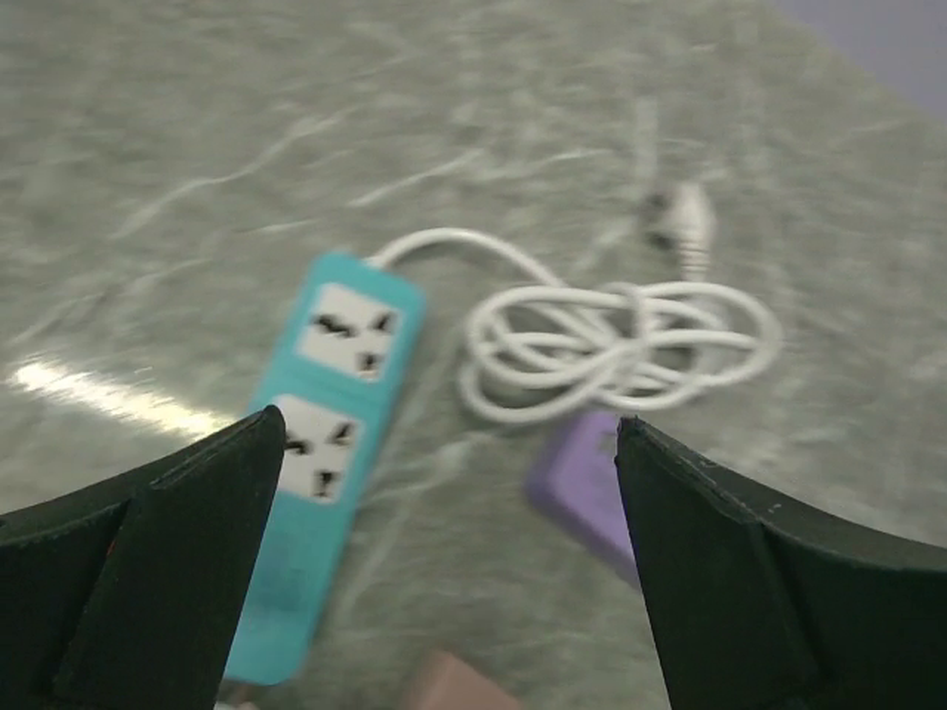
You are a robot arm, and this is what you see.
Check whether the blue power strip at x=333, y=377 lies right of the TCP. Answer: No.
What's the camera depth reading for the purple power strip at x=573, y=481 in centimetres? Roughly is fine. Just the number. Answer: 25
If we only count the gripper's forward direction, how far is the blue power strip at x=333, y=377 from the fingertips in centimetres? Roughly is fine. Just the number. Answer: 6
